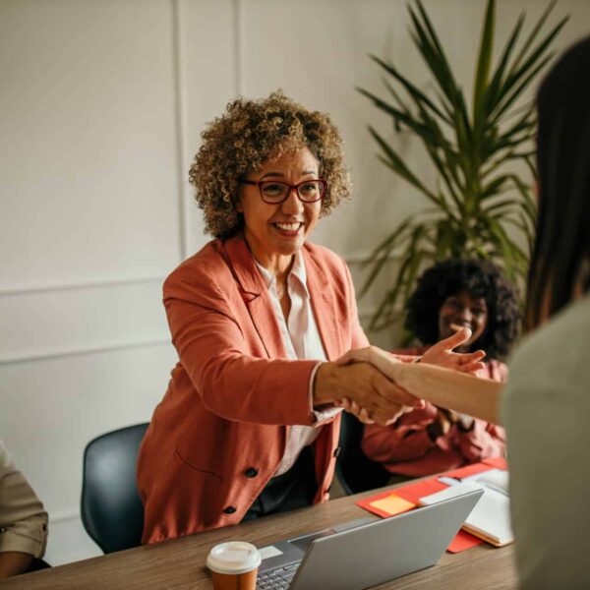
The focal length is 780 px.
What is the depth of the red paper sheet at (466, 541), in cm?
165.5
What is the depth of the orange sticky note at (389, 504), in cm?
185.0
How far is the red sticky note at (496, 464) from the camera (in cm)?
213.7
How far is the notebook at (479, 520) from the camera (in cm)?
183.9
